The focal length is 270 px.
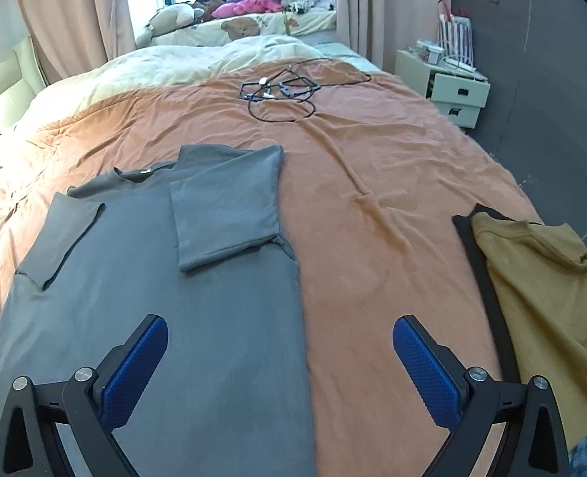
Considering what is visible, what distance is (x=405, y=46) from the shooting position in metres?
1.215

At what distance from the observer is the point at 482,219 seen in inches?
13.16

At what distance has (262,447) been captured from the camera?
21.3 centimetres

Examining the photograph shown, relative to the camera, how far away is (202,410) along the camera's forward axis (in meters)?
0.238

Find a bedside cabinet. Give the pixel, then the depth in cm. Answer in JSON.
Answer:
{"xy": [450, 85], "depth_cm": 106.2}

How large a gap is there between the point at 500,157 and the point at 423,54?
2.320ft

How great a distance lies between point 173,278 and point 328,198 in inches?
10.01

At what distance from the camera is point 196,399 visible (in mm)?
245

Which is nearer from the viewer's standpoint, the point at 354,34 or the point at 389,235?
the point at 389,235

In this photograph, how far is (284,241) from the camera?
367mm

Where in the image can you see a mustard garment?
(546,294)

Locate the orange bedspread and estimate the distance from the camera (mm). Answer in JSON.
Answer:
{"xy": [371, 224], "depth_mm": 381}

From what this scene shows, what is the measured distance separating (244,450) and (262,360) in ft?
0.334

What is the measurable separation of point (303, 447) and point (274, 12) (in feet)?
5.667

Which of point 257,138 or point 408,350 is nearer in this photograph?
point 408,350

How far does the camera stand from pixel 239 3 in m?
1.140

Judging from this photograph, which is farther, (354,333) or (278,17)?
(278,17)

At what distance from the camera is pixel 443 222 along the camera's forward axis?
393 mm

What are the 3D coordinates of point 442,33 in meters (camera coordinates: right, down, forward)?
(0.871, -1.165, 1.088)

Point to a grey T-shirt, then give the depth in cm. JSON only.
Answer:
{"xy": [179, 320], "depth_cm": 31.1}

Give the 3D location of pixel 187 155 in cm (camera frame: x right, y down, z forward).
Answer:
(-21.0, -16.7, 50.9)
